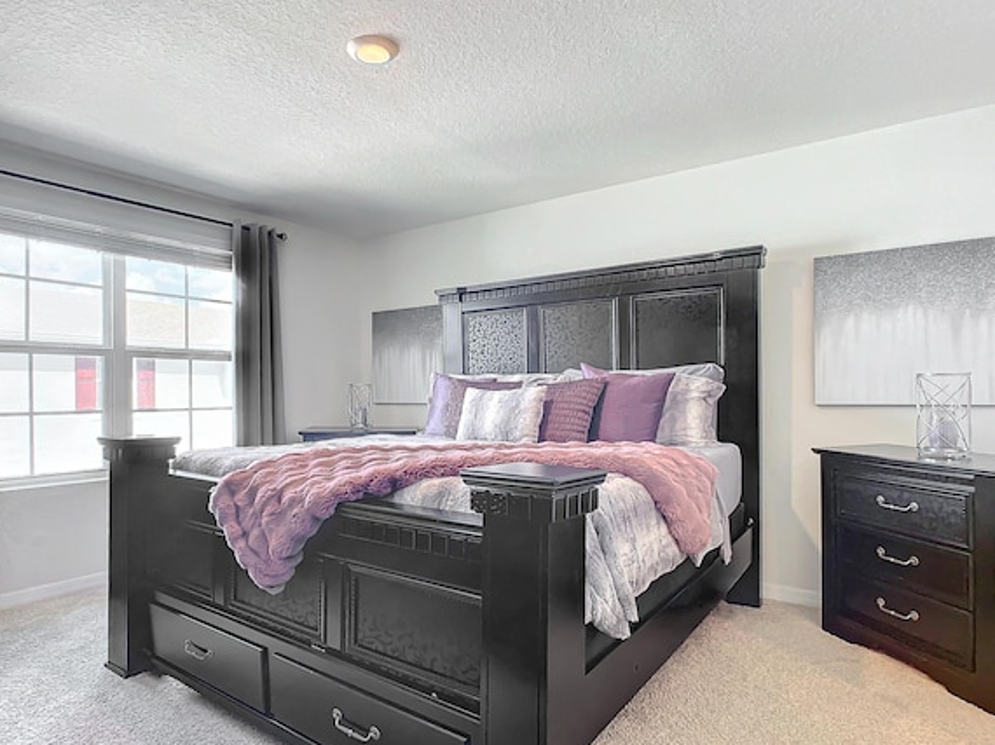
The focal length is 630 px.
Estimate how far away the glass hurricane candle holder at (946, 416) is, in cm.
265.2
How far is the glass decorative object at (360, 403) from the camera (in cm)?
516.4
